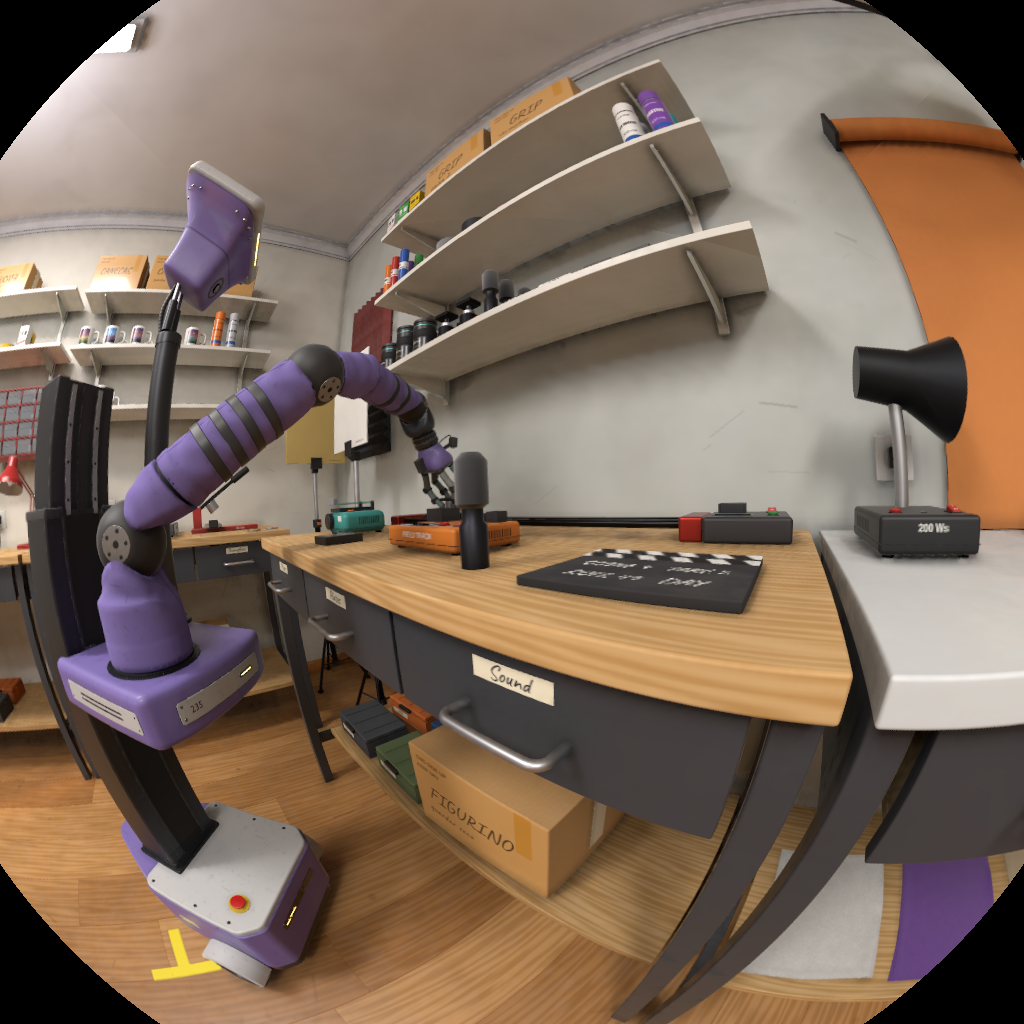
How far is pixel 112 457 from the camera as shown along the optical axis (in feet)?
3.310

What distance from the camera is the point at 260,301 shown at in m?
1.337

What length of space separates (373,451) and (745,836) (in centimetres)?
168.9

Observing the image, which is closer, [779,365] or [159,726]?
[159,726]

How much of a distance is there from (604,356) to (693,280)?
1.008 ft

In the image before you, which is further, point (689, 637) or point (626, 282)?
point (626, 282)

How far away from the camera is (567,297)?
2.198 feet

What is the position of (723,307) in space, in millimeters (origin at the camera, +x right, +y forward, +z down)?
(441, 613, -426)

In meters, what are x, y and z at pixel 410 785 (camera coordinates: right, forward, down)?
(-0.240, 0.700, 0.647)

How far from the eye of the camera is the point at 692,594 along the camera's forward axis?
23.7 centimetres

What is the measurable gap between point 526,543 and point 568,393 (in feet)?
1.540

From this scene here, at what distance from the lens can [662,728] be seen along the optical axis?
7.40 inches

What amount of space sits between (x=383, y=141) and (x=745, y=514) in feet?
6.567

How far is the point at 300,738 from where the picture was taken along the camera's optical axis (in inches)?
46.02

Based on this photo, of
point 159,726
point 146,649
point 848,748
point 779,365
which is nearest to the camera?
point 848,748

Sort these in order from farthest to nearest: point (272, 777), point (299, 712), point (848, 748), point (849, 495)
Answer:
1. point (299, 712)
2. point (272, 777)
3. point (849, 495)
4. point (848, 748)

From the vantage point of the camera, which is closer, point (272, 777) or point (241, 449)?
point (241, 449)

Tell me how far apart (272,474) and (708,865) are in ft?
7.337

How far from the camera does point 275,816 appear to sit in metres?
0.719

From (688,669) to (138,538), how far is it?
580 mm

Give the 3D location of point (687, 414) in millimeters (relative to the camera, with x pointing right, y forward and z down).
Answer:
(371, 715, -206)

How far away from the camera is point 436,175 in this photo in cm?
90.4

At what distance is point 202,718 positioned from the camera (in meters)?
0.313
